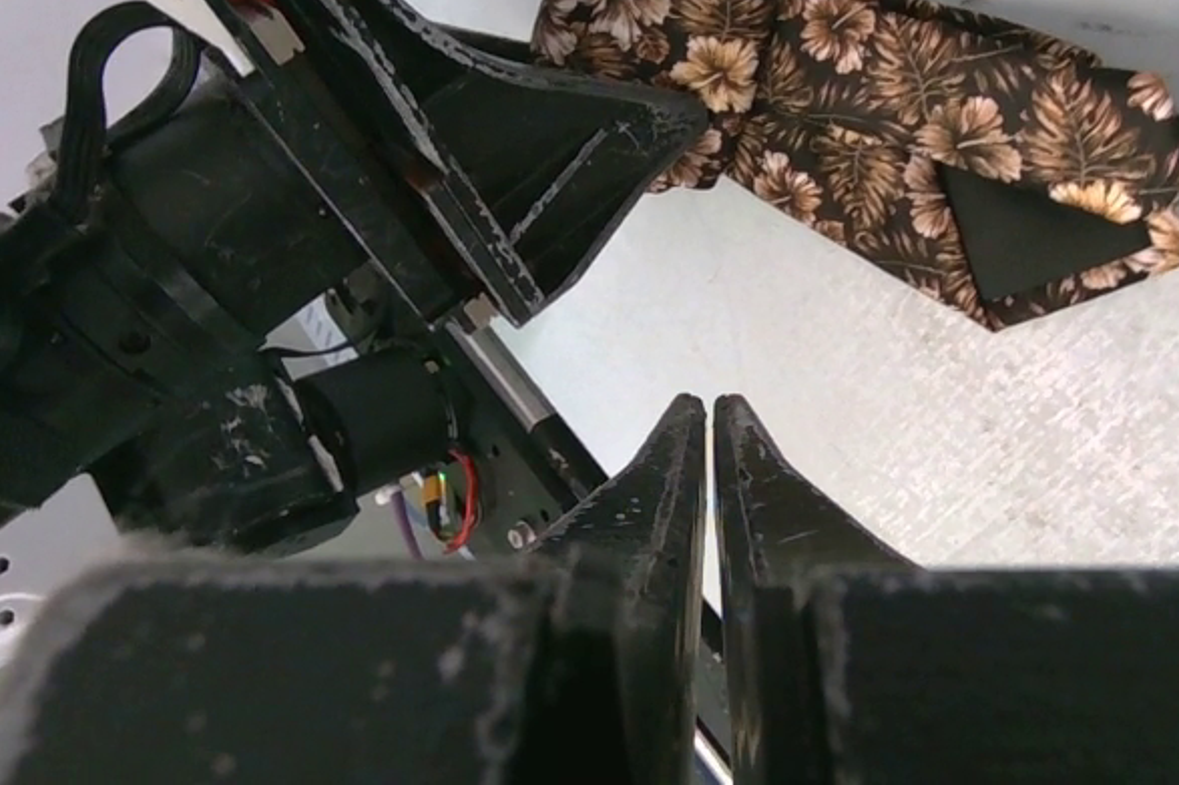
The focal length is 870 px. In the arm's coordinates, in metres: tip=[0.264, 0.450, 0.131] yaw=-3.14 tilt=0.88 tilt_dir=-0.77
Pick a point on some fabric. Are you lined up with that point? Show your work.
Fabric: at (912, 117)
Where the gripper would land, going straight down: (991, 267)
Offset right in the picture ≈ -0.021 m
Offset up in the picture ≈ 0.039 m
Picture right, in the arm's axes = (cos(yaw), sin(yaw)) = (cos(-3.14), sin(-3.14)) = (-1.000, -0.002)
Picture up, in the arm's axes = (-sin(yaw), cos(yaw)) = (0.002, -1.000)
Move = offset right · picture right + offset up · picture up = -0.021 · (-1.000, -0.002) + 0.039 · (0.002, -1.000) = (0.021, -0.039) m
Goal = tip + move = (0.264, 0.450) + (0.021, -0.039) = (0.285, 0.411) m
Length of the move = √(0.021² + (-0.039)²) = 0.044 m
Lined up (within 0.02 m)? 0.044 ≥ 0.02, so no
